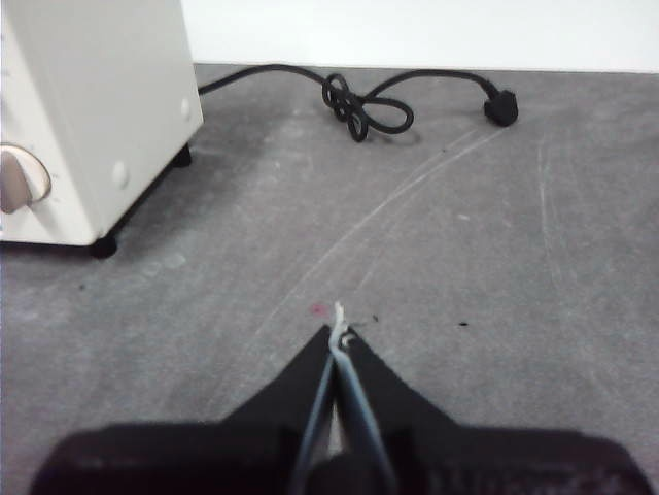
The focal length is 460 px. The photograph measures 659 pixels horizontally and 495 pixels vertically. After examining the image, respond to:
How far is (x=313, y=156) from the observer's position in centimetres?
46.7

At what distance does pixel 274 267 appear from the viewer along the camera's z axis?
32.6cm

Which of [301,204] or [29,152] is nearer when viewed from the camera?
[29,152]

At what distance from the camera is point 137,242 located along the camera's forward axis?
35.1cm

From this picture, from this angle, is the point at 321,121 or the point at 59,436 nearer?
the point at 59,436

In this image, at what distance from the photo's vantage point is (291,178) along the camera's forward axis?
42.9 centimetres

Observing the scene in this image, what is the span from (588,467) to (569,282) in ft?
0.945

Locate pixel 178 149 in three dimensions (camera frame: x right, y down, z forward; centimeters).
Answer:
(-13.9, -8.4, 40.6)

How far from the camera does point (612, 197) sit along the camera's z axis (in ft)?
1.306

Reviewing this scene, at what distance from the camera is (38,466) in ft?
0.695

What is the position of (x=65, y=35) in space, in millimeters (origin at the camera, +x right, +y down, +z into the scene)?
(-150, -116, 256)

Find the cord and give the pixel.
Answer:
[360,103]

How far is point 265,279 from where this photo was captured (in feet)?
1.037

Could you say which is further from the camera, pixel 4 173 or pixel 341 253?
pixel 341 253

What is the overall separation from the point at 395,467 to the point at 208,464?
2.8cm

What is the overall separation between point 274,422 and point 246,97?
1.904 feet

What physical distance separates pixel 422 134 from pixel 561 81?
26.9 centimetres

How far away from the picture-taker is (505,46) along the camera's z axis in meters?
0.663
